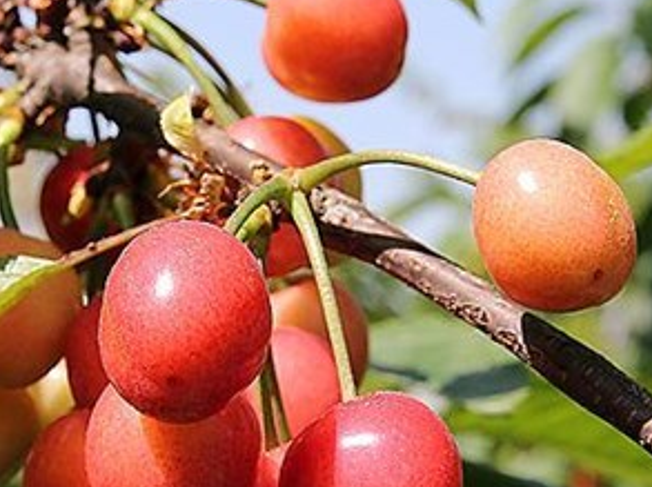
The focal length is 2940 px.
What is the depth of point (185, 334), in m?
0.346
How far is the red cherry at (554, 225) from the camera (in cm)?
34.8
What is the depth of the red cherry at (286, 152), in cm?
40.6
